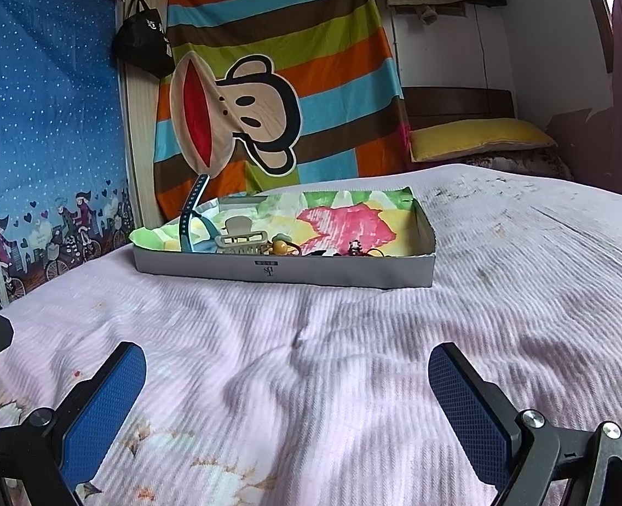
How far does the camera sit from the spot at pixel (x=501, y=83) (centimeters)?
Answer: 150.6 centimeters
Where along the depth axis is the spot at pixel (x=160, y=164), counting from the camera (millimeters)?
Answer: 1479 millimeters
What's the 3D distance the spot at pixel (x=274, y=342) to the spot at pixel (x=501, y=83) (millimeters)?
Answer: 1957 millimeters
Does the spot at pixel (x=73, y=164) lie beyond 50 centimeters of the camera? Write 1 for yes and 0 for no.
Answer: 1
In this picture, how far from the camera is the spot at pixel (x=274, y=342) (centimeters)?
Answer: 26.7 centimeters
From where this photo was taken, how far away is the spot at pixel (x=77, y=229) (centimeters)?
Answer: 91.4 centimeters
